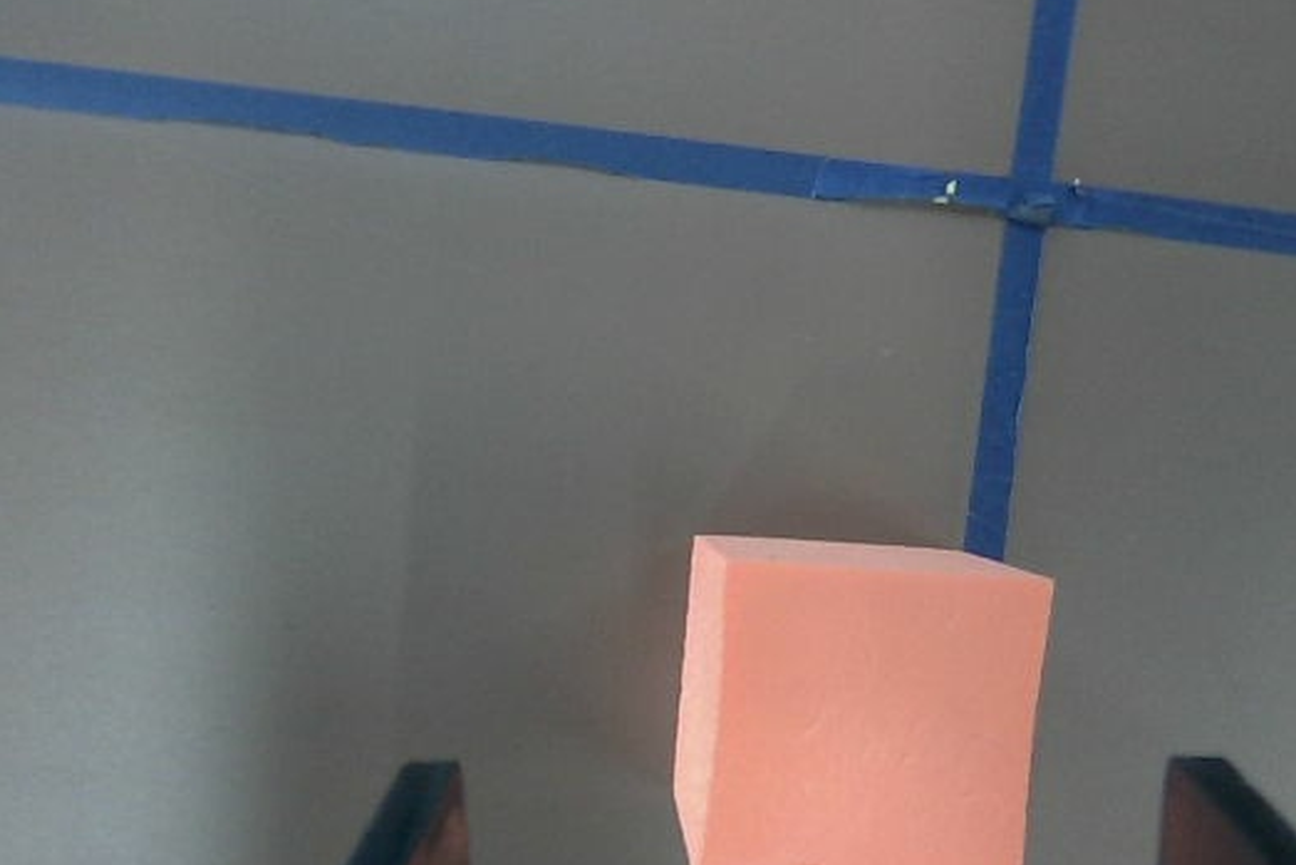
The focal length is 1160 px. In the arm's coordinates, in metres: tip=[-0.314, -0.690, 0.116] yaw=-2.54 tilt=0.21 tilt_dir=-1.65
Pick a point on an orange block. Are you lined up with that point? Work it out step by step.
Orange block: pixel (858, 702)
Where the gripper would land: (760, 715)
Error right in the image ≈ 0.018 m
Error up in the image ≈ 0.002 m
Image right, in the arm's axes = (cos(yaw), sin(yaw)) = (cos(-2.54), sin(-2.54)) = (-0.824, -0.566)
Image up, in the arm's axes = (-sin(yaw), cos(yaw)) = (0.566, -0.824)
Move = error right × image right + error up × image up = 0.018 × (-0.824, -0.566) + 0.002 × (0.566, -0.824) = (-0.014, -0.012) m
Goal = tip + move = (-0.314, -0.690) + (-0.014, -0.012) = (-0.328, -0.702) m
Length of the move = √((-0.014)² + (-0.012)²) = 0.018 m
Lined up (within 0.02 m)? 0.018 < 0.02, so yes
